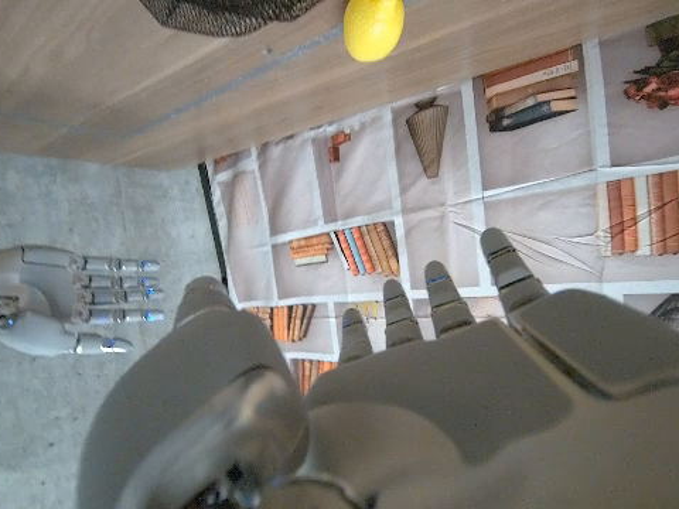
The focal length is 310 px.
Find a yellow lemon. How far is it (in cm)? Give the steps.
Position in the image: (374, 28)
Opposite edges: (344, 31), (402, 31)
Apparent span = 402 − 344 = 58 px
Real span ≈ 5.9 cm
Distance = focal length × real span / apparent span = 310 × 5.9 / 58 = 31.5 cm
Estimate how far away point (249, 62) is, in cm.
42.7
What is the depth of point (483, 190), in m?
0.551
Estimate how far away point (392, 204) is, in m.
0.644
